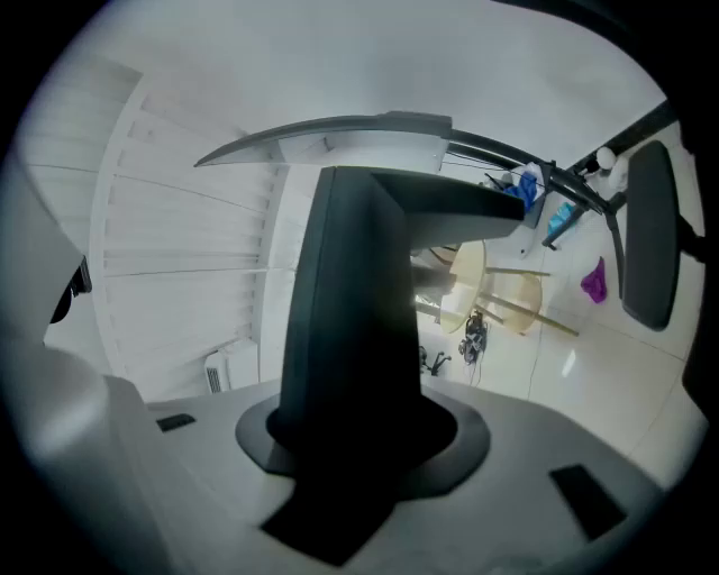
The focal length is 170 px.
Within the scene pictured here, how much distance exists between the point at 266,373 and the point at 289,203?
9.387 ft

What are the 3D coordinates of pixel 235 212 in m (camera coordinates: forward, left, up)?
(1.432, 1.317, 0.744)

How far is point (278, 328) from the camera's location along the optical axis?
2.67 meters

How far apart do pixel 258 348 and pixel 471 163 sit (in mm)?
3049

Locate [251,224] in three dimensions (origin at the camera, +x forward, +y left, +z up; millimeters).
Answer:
(1668, 1273, 692)

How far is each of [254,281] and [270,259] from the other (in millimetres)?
382

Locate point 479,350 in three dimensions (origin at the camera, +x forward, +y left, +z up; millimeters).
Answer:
(1424, -1165, -665)

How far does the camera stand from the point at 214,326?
58.89 inches

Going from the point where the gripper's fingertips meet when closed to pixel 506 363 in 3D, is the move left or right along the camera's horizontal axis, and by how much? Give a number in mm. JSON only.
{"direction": "right", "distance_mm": 1098}

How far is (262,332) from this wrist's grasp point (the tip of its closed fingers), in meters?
2.45

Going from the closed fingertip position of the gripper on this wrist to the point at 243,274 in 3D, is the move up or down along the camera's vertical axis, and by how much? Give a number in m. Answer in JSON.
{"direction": "up", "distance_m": 0.170}

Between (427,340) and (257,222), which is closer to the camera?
(257,222)

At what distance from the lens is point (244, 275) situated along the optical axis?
70.37 inches

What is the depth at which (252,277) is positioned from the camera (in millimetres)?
1913

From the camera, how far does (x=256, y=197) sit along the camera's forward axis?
1.61 meters

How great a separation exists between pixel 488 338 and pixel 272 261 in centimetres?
251.0

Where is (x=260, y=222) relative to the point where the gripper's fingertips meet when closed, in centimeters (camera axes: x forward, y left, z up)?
(168.1, 122.5, 79.5)

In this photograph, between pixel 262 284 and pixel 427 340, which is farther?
pixel 427 340

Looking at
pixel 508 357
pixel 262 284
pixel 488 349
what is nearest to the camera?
pixel 508 357

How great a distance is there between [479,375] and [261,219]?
287.2 cm

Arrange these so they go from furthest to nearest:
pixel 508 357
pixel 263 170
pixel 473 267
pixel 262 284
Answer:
pixel 262 284
pixel 263 170
pixel 508 357
pixel 473 267

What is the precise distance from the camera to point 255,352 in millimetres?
1861

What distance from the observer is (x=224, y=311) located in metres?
1.61

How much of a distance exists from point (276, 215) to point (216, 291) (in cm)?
109.9

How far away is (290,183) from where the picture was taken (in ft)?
6.51

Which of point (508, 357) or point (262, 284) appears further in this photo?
point (262, 284)

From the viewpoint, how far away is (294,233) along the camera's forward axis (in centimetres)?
243.8
